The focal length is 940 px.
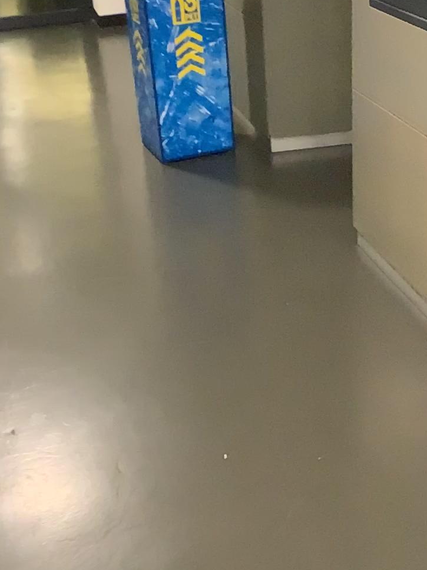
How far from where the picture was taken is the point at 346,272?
3190mm

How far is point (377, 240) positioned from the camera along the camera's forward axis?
3.20m

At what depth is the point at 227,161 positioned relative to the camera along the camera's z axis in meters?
4.32

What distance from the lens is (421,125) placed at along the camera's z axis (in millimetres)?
2632

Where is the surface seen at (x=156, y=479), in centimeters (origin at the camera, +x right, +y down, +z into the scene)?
(-14, 47, 228)

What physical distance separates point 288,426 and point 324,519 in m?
0.37

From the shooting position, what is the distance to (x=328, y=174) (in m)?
4.10

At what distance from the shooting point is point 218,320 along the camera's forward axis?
2.95 m

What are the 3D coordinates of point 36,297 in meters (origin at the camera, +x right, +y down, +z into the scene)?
(-0.60, 0.04, 3.19)

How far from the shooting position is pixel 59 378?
2.72 meters

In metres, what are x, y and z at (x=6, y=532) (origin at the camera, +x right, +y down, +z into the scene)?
(-0.47, 0.56, 2.14)

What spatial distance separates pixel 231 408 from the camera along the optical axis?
2.52 meters

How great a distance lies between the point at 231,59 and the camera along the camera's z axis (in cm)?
455
